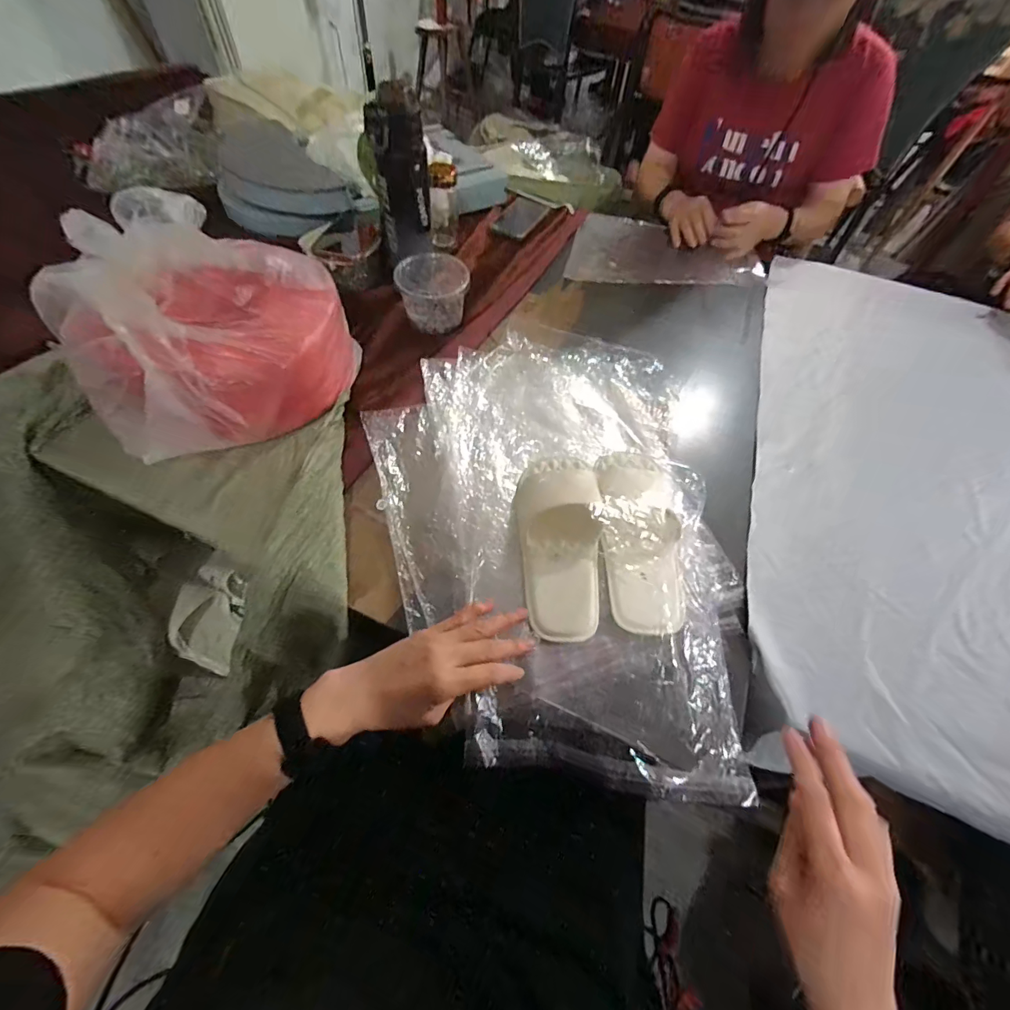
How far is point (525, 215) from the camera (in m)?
0.906
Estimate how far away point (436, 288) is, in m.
0.651
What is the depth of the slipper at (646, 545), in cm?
51.4
